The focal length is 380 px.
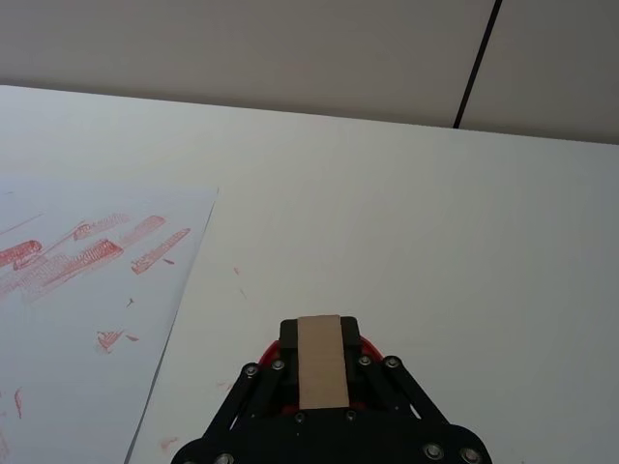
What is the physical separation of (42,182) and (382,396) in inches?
10.44

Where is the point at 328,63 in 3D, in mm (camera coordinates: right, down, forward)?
(15, -127, 286)

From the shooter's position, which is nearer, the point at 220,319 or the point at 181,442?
the point at 181,442

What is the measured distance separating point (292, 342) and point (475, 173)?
18.8 cm

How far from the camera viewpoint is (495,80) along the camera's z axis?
0.27 meters

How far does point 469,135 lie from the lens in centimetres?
28.9

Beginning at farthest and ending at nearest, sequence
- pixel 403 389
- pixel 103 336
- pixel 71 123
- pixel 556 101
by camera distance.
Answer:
pixel 71 123, pixel 556 101, pixel 103 336, pixel 403 389

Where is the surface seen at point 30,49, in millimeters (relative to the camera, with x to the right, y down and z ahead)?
(-235, -154, 319)

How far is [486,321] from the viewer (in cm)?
20.0

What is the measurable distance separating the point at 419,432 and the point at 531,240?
175mm

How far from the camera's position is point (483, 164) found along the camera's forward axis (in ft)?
0.89

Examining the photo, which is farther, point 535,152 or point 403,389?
point 535,152

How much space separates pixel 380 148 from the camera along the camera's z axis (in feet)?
0.93

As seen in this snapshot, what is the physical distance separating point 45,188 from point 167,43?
0.14 m

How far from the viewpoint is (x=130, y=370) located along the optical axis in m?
0.18

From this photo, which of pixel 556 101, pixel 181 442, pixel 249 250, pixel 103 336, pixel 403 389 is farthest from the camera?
pixel 556 101

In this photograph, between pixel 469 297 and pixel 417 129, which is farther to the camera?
pixel 417 129

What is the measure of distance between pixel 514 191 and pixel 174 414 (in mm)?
244

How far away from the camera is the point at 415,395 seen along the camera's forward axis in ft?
0.43

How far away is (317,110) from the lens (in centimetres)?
31.7

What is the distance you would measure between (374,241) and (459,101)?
0.14 metres

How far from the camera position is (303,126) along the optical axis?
0.979 feet

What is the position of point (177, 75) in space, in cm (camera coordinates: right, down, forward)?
(-10.9, -13.0, 31.5)
